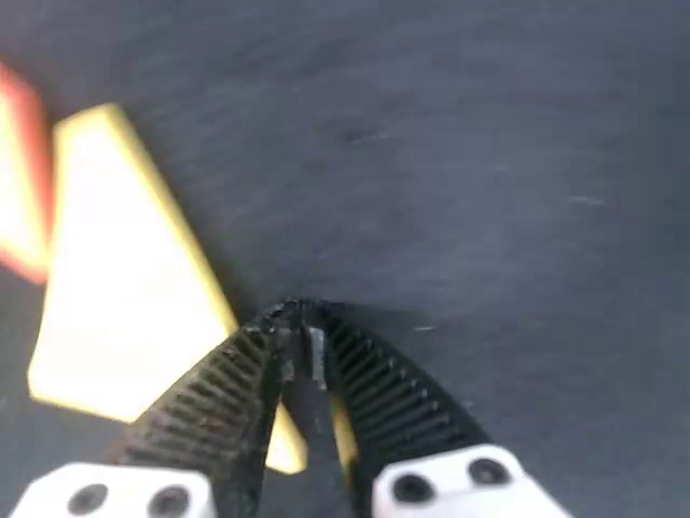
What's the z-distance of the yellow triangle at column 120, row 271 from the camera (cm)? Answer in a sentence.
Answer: I'd estimate 11.0 centimeters.
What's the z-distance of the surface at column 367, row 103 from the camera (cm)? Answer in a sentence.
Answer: I'd estimate 10.0 centimeters.
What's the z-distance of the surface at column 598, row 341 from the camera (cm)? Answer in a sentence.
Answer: I'd estimate 13.3 centimeters.
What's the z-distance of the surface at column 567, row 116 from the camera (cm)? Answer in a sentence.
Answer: I'd estimate 10.4 centimeters.
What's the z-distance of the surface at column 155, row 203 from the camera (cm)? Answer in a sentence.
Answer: I'd estimate 10.4 centimeters.
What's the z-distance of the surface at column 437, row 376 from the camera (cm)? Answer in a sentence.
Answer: I'd estimate 13.4 centimeters.
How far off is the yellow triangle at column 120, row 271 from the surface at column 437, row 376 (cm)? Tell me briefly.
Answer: Close to 8.5 centimeters.
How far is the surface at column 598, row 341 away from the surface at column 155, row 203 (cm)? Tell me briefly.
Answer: 11.8 centimeters
